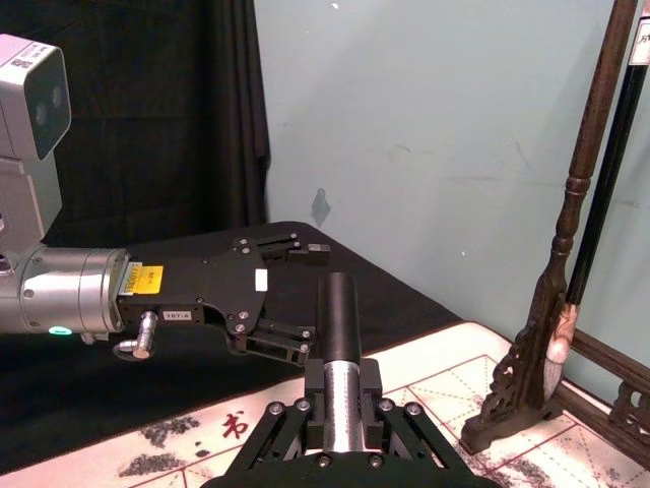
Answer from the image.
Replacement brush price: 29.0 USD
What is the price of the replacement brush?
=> 29.0 USD
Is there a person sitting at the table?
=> No
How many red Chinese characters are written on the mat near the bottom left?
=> One
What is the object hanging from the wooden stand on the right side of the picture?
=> It is a large calligraphy brush with a dark handle.
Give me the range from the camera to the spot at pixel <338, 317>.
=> 16.6 centimetres
